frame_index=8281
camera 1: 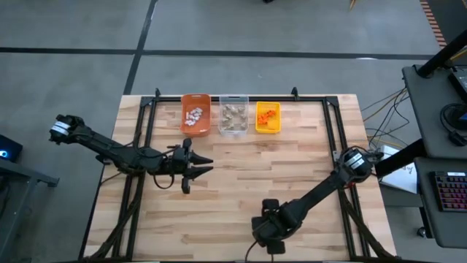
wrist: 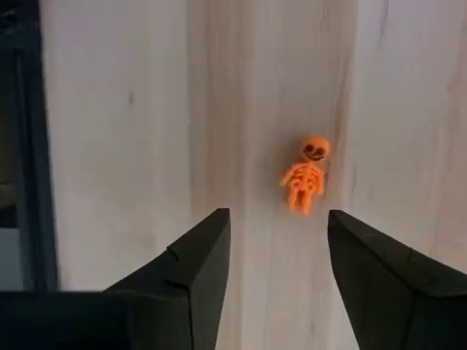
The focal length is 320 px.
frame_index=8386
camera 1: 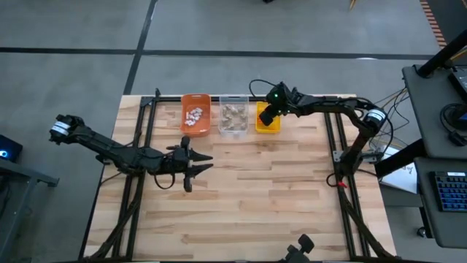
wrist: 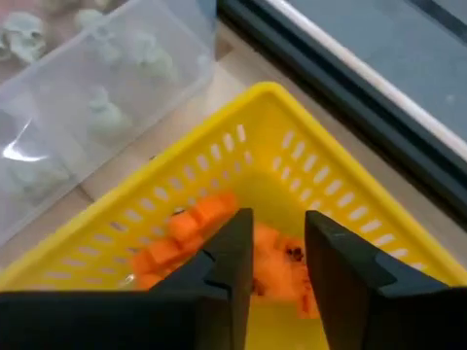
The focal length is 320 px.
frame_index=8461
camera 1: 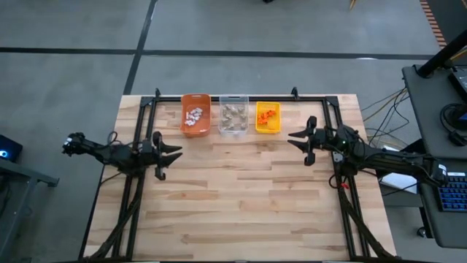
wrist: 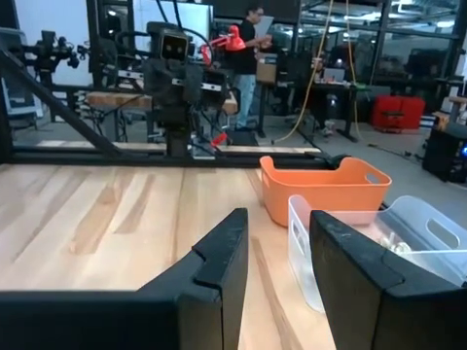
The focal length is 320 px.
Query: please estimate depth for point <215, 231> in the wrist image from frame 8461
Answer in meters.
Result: about 0.086 m
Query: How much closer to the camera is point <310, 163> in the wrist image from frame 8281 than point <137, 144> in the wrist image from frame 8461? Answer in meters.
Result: 0.725 m
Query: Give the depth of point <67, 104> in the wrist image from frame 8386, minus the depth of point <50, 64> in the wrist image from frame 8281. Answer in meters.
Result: -0.026 m
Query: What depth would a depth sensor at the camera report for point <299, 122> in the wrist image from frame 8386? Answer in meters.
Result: about 0.122 m
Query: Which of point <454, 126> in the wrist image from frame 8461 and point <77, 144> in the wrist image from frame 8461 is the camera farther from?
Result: point <454, 126> in the wrist image from frame 8461
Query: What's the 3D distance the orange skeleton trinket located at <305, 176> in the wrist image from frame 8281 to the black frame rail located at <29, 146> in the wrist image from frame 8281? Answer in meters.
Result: about 0.131 m
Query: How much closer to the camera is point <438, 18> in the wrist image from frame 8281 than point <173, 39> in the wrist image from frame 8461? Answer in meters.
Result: 0.416 m
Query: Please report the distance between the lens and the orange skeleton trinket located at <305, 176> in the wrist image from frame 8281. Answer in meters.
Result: about 0.134 m
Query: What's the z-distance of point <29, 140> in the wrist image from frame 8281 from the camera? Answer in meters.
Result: about 0.156 m
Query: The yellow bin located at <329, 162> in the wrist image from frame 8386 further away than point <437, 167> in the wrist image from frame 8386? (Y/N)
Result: N
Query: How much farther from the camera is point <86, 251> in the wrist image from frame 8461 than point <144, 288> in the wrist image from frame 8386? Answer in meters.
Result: 0.273 m
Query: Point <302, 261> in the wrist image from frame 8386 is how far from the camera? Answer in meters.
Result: about 0.147 m
